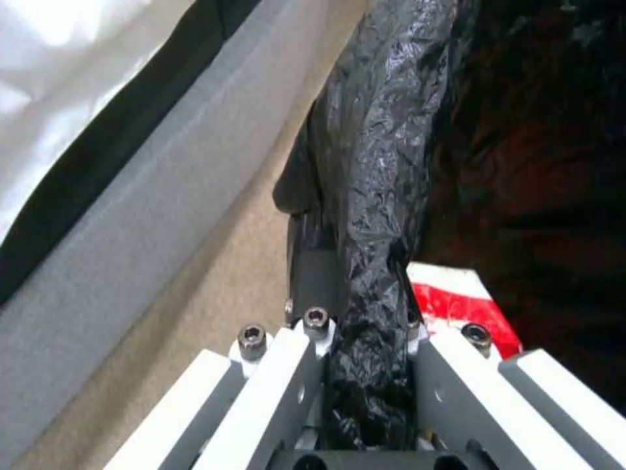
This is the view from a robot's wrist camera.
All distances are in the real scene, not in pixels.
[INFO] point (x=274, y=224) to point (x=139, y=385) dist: 265 mm.
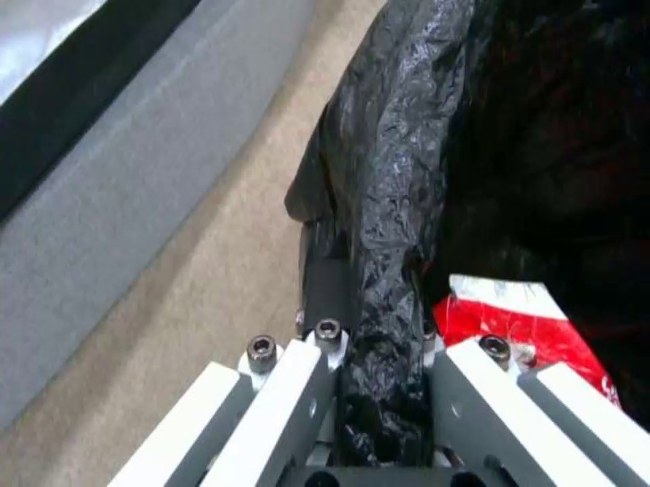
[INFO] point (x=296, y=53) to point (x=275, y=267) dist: 355 mm.
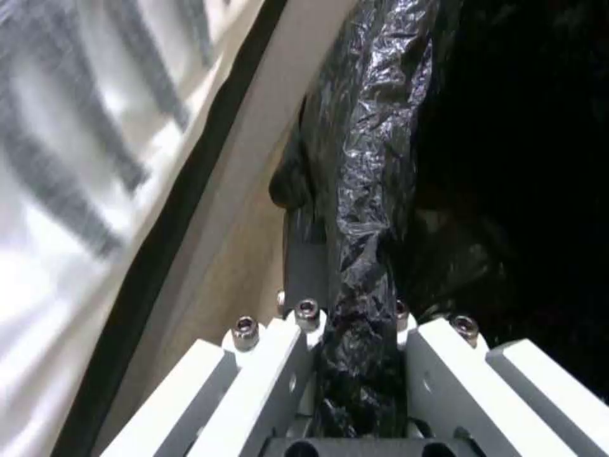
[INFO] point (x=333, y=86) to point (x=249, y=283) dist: 450 mm.
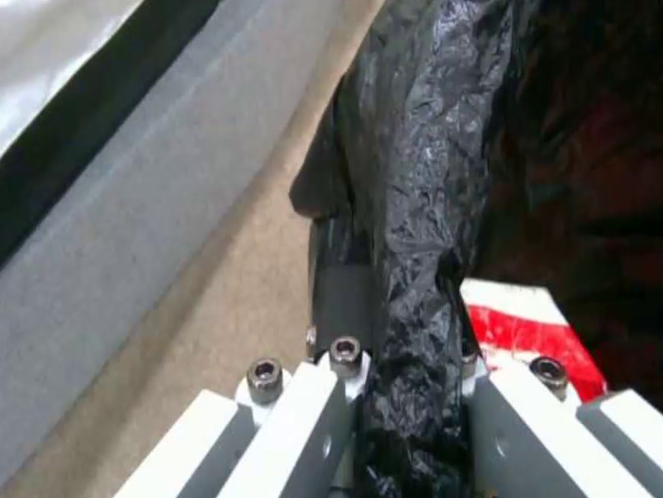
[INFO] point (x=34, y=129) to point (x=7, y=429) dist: 229 mm.
